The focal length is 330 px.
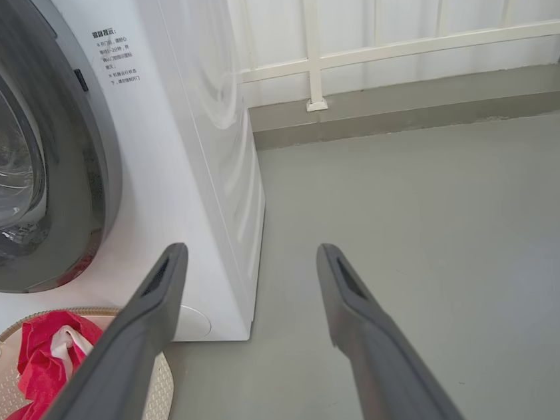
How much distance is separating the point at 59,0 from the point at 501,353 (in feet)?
2.308

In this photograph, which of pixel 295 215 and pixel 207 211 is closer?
pixel 207 211

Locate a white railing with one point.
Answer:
[415,43]

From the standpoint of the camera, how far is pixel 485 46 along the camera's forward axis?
1.257 metres

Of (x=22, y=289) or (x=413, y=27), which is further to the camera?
(x=413, y=27)

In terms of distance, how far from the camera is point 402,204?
867 mm

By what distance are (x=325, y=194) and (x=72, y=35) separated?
0.753 meters

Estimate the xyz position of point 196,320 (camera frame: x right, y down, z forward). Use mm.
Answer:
(-137, 182, 519)

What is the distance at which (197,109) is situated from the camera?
39.7 centimetres

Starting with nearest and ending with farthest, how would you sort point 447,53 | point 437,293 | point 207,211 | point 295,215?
point 207,211, point 437,293, point 295,215, point 447,53

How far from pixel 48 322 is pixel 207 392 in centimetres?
26.7

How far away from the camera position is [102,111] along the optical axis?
0.312 metres

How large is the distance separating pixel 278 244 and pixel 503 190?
564 mm

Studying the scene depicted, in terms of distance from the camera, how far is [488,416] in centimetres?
44.4

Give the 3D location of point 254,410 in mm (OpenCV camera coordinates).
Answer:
(-38, 305, 479)

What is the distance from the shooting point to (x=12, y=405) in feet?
1.481

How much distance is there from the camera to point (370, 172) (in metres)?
1.022

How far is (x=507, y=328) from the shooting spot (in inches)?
21.57
